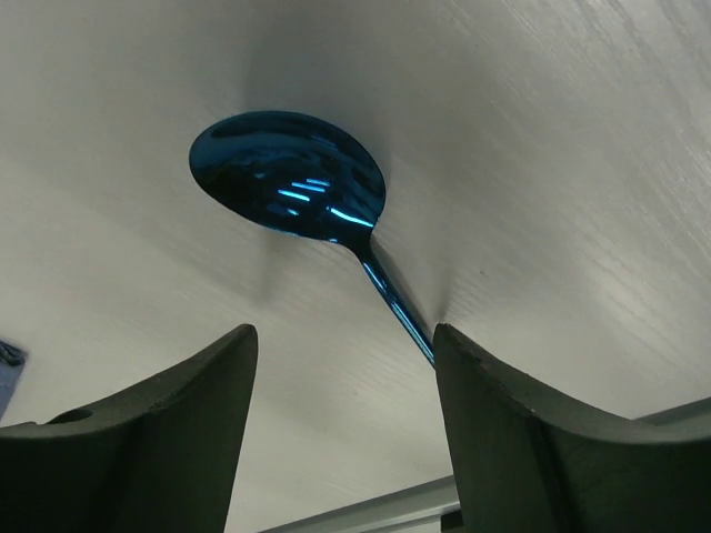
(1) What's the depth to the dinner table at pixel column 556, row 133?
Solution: 10.0 cm
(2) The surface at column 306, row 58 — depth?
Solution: 9.5 cm
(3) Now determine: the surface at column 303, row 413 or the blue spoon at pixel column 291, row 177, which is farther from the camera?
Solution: The surface at column 303, row 413
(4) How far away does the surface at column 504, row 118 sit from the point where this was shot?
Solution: 9.9 cm
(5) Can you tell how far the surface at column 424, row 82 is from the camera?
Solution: 9.6 cm
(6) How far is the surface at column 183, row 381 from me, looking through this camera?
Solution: 9.1 cm
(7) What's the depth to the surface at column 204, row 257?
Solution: 14.1 cm
